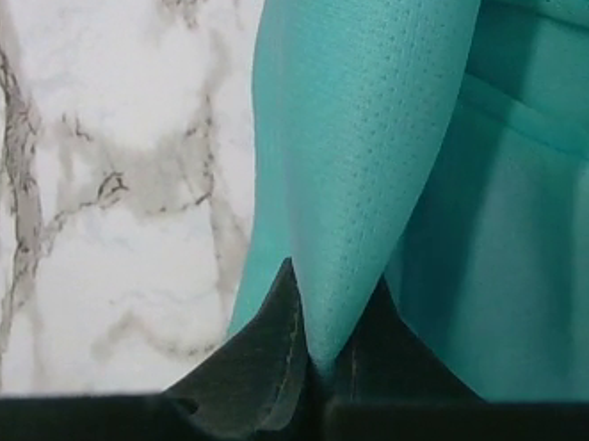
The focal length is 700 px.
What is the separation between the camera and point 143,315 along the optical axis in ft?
0.704

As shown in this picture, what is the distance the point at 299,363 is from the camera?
0.302ft

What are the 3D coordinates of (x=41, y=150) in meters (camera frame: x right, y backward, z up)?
(-0.080, -0.230, 0.023)

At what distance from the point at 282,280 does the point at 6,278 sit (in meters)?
0.158

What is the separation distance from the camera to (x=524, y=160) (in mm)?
128

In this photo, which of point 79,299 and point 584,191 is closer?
point 584,191

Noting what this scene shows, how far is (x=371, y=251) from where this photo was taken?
0.107 m

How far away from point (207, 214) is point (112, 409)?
0.160 metres

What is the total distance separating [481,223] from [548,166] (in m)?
0.017

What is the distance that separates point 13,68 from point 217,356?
173 millimetres

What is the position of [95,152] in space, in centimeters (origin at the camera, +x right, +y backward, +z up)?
(-5.9, -21.6, 2.1)

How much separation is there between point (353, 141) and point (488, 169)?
42mm

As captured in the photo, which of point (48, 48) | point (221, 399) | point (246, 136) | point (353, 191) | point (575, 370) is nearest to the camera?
point (221, 399)

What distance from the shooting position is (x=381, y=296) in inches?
4.72

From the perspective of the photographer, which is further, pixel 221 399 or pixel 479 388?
pixel 479 388

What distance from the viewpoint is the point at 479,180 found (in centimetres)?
13.3

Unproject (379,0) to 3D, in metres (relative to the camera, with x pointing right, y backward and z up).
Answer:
(0.012, -0.096, 0.031)

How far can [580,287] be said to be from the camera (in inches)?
4.81

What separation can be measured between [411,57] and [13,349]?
8.07 inches

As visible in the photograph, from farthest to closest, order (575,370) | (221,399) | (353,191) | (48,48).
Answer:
(48,48), (575,370), (353,191), (221,399)

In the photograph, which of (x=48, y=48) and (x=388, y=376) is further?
(x=48, y=48)

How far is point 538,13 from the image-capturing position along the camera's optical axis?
0.417ft

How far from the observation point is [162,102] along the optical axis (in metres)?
0.198
